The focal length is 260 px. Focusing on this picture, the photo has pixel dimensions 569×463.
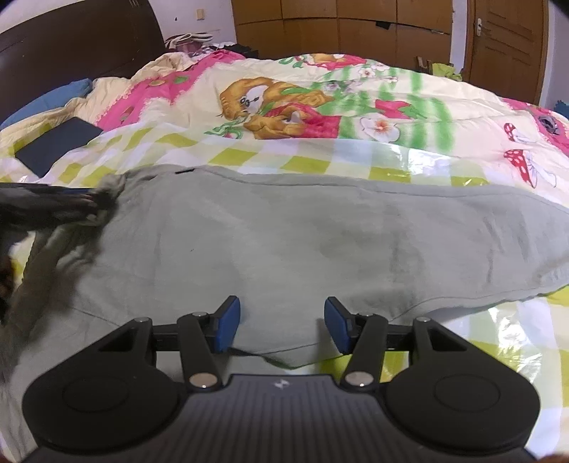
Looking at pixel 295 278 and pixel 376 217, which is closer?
pixel 295 278

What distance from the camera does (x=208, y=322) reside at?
9.8 centimetres

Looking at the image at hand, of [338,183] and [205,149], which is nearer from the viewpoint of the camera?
[338,183]

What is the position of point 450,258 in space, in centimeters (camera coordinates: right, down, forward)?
(15.2, 1.6, 20.3)

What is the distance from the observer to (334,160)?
0.34 meters

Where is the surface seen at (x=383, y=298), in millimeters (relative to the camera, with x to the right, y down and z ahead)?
(74, 43, 179)

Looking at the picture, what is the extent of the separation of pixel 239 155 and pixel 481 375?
1.256ft

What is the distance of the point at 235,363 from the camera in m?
0.15

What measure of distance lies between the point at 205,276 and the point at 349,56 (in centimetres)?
86.4

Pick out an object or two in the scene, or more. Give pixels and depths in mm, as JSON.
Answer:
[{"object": "bed", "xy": [320, 160], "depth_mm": 338}]

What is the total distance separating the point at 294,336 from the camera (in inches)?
6.59

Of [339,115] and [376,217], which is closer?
[376,217]

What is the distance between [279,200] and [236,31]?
220.8 cm

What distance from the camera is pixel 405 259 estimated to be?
20.1cm

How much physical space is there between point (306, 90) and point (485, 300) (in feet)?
1.61

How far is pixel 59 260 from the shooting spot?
0.21 metres

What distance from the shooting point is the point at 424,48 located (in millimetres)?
1296

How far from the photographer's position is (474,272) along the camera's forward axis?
189mm
